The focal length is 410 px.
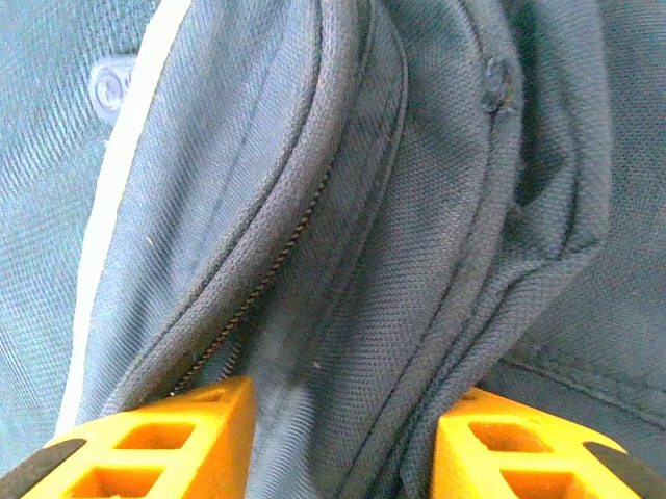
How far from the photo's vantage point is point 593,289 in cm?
9.5

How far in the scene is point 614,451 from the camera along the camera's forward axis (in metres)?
0.061

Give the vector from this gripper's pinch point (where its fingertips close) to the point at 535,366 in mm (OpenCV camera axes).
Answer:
(48, -6, 2)

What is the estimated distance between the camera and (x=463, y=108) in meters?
0.073

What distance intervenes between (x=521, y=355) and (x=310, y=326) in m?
0.051

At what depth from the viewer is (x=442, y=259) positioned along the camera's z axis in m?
0.072

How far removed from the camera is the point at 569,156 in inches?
2.96

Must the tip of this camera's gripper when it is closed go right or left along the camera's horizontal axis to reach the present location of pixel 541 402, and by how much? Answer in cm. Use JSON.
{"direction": "right", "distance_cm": 4.9}

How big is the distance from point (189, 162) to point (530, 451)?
0.277 ft

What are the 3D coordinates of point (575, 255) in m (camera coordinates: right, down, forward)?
(0.044, 0.001, 0.074)

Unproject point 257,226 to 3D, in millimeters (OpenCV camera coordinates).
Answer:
(-12, -4, 69)

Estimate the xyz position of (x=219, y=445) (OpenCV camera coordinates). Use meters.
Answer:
(-0.018, 0.033, 0.067)

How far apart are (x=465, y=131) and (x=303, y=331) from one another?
5.0cm

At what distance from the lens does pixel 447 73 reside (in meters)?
0.074

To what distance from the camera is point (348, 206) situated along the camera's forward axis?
7.8 cm

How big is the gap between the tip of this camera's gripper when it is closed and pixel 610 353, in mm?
67

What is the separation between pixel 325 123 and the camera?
68mm

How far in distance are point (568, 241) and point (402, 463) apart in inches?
2.02

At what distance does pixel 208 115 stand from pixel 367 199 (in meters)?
0.038

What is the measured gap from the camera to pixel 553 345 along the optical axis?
0.096 m

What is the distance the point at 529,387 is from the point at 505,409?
27 millimetres
